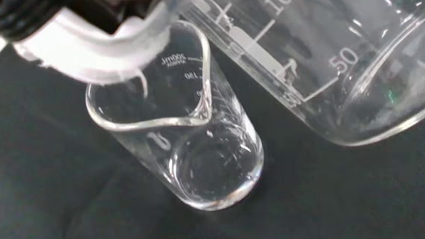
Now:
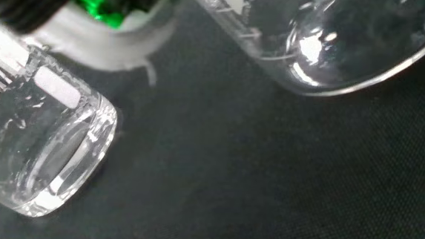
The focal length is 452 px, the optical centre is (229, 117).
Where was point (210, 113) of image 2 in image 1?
[367, 171]
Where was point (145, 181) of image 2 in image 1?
[321, 208]
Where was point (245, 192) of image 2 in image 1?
out of view
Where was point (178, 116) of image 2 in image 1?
[333, 163]
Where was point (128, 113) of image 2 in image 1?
[273, 142]
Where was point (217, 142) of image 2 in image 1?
[383, 197]
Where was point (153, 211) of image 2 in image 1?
[340, 233]
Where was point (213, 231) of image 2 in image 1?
out of view
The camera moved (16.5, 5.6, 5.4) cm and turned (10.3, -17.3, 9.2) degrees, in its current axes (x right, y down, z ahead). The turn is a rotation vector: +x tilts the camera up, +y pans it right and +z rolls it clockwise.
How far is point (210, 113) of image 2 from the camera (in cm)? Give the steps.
Match in image 1: (367, 171)
Lens distortion: small
Corrected for the turn = (367, 171) rotated by (-10.3, 17.3, -9.2) degrees = (562, 232)
Disparity in x = 562 − 210 = 352 px
Pixels from centre = 562 − 229 = 333 px
Depth = (focal length × move right − pixels from centre × move ahead) ÷ disparity = (452 × 16.5 − 333 × 5.4) ÷ 352 = (7458 − 1798.2) ÷ 352 = 5659.8 ÷ 352 = 16.1 cm
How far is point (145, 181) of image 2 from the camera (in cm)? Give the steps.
Match in image 1: (321, 208)
Lens distortion: small
Corrected for the turn = (321, 208) rotated by (-10.3, 17.3, -9.2) degrees = (512, 283)
Disparity in x = 512 − 145 = 367 px
Pixels from centre = 512 − 229 = 283 px
Depth = (focal length × move right − pixels from centre × move ahead) ÷ disparity = (452 × 16.5 − 283 × 5.4) ÷ 367 = (7458 − 1528.2) ÷ 367 = 5929.8 ÷ 367 = 16.2 cm
